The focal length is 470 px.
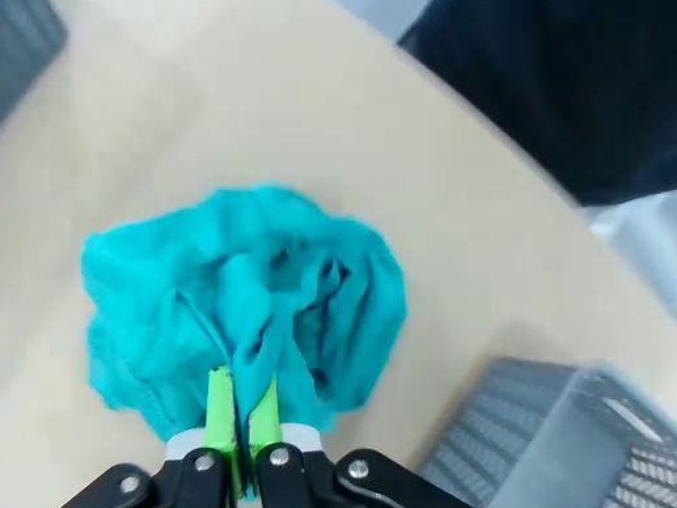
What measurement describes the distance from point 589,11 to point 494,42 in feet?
0.35

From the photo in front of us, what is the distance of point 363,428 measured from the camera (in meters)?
0.35

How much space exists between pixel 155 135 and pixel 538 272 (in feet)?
1.08

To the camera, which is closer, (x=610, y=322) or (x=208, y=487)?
(x=208, y=487)

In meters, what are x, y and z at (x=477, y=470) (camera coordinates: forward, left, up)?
(0.288, -0.094, -0.145)

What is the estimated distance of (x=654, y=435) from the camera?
300 millimetres

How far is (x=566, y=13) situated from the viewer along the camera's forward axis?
29.8 centimetres

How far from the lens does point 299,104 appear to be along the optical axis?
0.35 metres

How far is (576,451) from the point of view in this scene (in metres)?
0.37

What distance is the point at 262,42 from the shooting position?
0.35 meters

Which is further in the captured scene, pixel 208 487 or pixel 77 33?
pixel 77 33

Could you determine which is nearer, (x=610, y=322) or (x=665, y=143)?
(x=665, y=143)

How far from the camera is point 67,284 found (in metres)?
0.33

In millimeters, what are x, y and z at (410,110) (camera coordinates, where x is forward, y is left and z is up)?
(366, -57, 115)

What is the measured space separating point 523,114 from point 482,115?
2.03 inches

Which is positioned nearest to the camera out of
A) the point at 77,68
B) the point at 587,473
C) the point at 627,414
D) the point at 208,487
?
the point at 208,487

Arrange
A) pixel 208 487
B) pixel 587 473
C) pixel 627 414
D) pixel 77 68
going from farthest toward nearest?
pixel 587 473 → pixel 77 68 → pixel 627 414 → pixel 208 487

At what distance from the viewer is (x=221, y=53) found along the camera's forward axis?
34.9 centimetres

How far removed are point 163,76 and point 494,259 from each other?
0.996 feet

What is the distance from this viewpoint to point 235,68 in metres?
0.35

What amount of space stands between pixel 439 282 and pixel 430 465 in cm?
14.9

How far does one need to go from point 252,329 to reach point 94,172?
0.26 m

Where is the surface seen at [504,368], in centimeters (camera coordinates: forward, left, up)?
(35.1, -13.1, -8.9)
